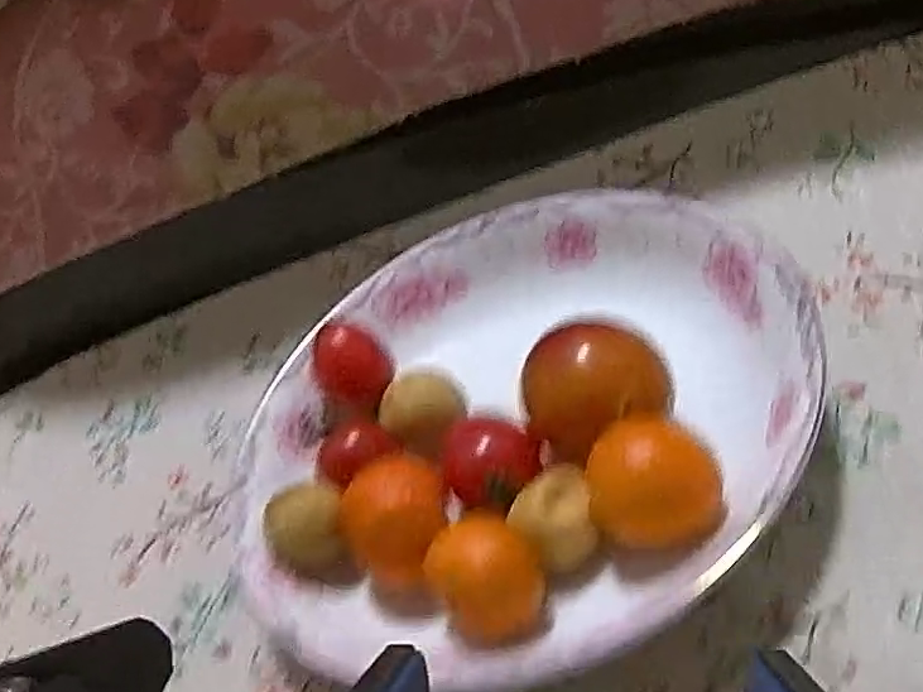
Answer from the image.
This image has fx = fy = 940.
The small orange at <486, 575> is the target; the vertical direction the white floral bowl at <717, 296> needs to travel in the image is down.
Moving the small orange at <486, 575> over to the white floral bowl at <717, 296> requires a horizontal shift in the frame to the right.
